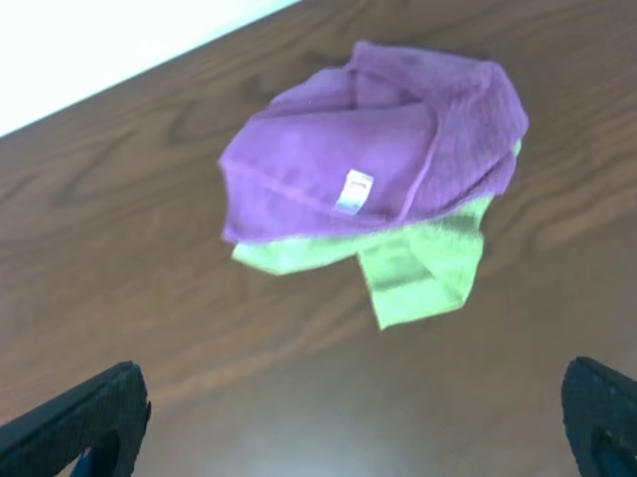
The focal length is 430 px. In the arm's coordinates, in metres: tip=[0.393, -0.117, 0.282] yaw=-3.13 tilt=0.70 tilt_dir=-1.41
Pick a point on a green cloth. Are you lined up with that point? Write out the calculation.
Green cloth: at (420, 259)
Going straight down, the gripper lands at: (389, 364)
Offset right in the picture ≈ 0.028 m
Offset up in the picture ≈ 0.086 m
Picture right, in the arm's axes = (cos(yaw), sin(yaw)) = (cos(-3.13), sin(-3.13)) = (-1.000, -0.012)
Picture up, in the arm's axes = (-sin(yaw), cos(yaw)) = (0.012, -1.000)
Move = offset right · picture right + offset up · picture up = 0.028 · (-1.000, -0.012) + 0.086 · (0.012, -1.000) = (-0.027, -0.086) m
Target = tip + move = (0.393, -0.117) + (-0.027, -0.086) = (0.366, -0.203) m
Distance to move = √((-0.027)² + (-0.086)²) = 0.090 m
Lined up (within 0.02 m)? 0.090 ≥ 0.02, so no
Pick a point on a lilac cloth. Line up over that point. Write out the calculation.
Lilac cloth: at (410, 117)
Going straight down, the gripper lands at: (389, 364)
Offset right in the picture ≈ 0.022 m
Offset up in the picture ≈ 0.188 m
Picture right, in the arm's axes = (cos(yaw), sin(yaw)) = (cos(-3.13), sin(-3.13)) = (-1.000, -0.012)
Picture up, in the arm's axes = (-sin(yaw), cos(yaw)) = (0.012, -1.000)
Move = offset right · picture right + offset up · picture up = 0.022 · (-1.000, -0.012) + 0.188 · (0.012, -1.000) = (-0.020, -0.188) m
Target = tip + move = (0.393, -0.117) + (-0.020, -0.188) = (0.373, -0.305) m
Distance to move = √((-0.020)² + (-0.188)²) = 0.189 m
Lined up already (within 0.02 m)? 0.189 ≥ 0.02, so no
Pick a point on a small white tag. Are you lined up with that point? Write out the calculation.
Small white tag: at (360, 180)
Going straight down, the gripper lands at: (389, 364)
Offset right in the picture ≈ -0.019 m
Offset up in the picture ≈ 0.145 m
Picture right, in the arm's axes = (cos(yaw), sin(yaw)) = (cos(-3.13), sin(-3.13)) = (-1.000, -0.012)
Picture up, in the arm's axes = (-sin(yaw), cos(yaw)) = (0.012, -1.000)
Move = offset right · picture right + offset up · picture up = -0.019 · (-1.000, -0.012) + 0.145 · (0.012, -1.000) = (0.021, -0.145) m
Target = tip + move = (0.393, -0.117) + (0.021, -0.145) = (0.414, -0.262) m
Distance to move = √(0.021² + (-0.145)²) = 0.147 m
Lined up (within 0.02 m)? 0.147 ≥ 0.02, so no
